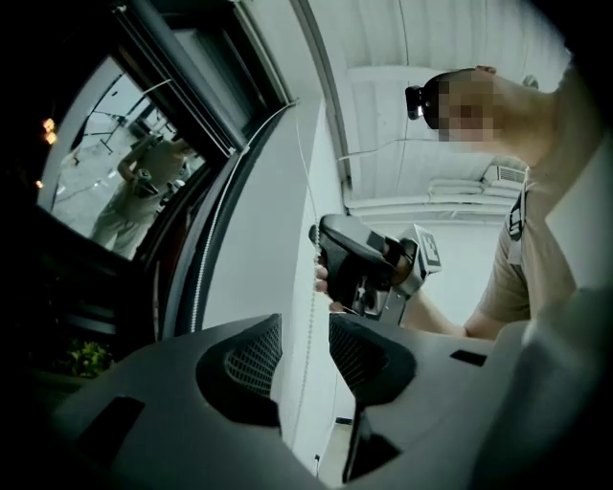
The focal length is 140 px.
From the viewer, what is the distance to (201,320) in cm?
28.0

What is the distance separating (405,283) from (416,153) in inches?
70.76

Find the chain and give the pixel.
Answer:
(309, 335)

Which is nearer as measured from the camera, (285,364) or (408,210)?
(285,364)

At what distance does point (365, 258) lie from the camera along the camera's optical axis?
0.159m

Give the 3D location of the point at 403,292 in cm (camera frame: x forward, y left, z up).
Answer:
(16.0, -12.1, -5.9)

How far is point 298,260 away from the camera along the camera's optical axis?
277 mm

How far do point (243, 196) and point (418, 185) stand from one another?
6.836 feet

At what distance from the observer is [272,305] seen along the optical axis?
0.818 feet

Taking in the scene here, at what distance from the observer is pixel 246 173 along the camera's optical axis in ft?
1.478

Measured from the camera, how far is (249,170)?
1.518 ft

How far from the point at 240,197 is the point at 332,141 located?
52.12 inches

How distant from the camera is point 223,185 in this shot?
401mm

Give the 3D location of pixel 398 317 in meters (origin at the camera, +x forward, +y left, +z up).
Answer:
(0.164, -0.121, -0.095)

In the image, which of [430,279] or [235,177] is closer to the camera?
[235,177]

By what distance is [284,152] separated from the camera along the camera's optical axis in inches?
17.82

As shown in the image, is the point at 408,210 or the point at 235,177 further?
the point at 408,210

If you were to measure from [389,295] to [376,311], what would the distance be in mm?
26
